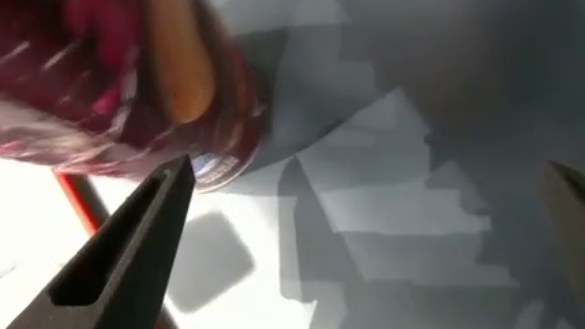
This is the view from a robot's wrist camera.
The spot at pixel column 310, row 209 vs the spot at pixel column 18, row 150: is the first one nearer the camera? (yes/no) No.
The spot at pixel column 111, row 260 vs the spot at pixel column 29, row 275: is the first one nearer the camera? (yes/no) Yes.
The spot at pixel column 158, row 171 vs the spot at pixel column 197, row 232: is the first one nearer the camera? (yes/no) Yes.
